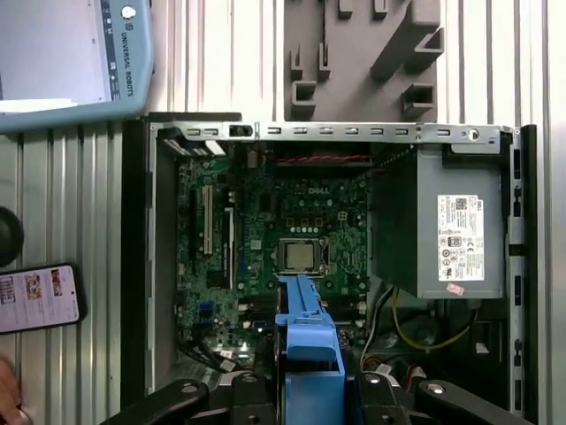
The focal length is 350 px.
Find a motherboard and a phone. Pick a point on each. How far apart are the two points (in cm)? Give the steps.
Motherboard: pixel (254, 226), depth: about 45.1 cm
Phone: pixel (40, 297), depth: about 44.6 cm
Difference across the image: about 29.1 cm
Depth difference = 45.1 - 44.6 = 0.5 cm
Distance = sqrt(difference across the image^2 + depth difference^2) = sqrt(29.1^2 + 0.5^2) = 29.1 cm
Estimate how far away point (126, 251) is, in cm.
29.2
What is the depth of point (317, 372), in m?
0.124
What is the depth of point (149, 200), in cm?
29.7
